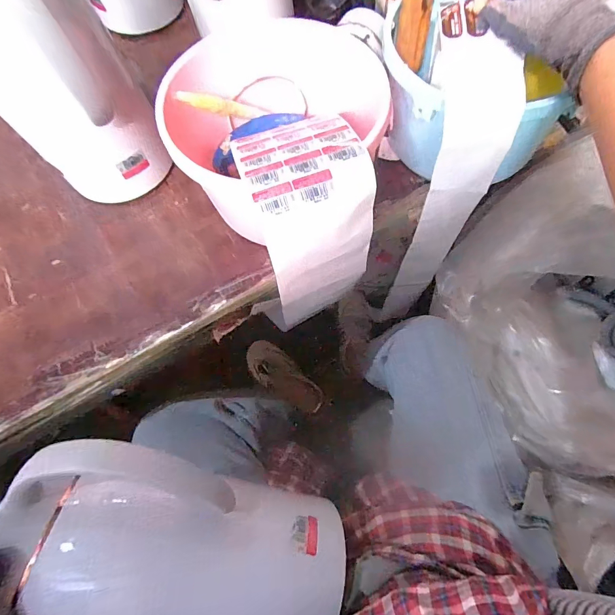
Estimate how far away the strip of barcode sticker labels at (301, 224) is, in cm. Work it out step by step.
Endpoints: (293, 122), (325, 308)
True size: about 21.0 cm
Size in pixels = sqrt((325 - 293)^2 + (308 - 122)^2) = 189 px
Focal length: about 370 px
Depth = focal length * true size / size in pixels = 370 * 21.0 / 189 = 41.1 cm
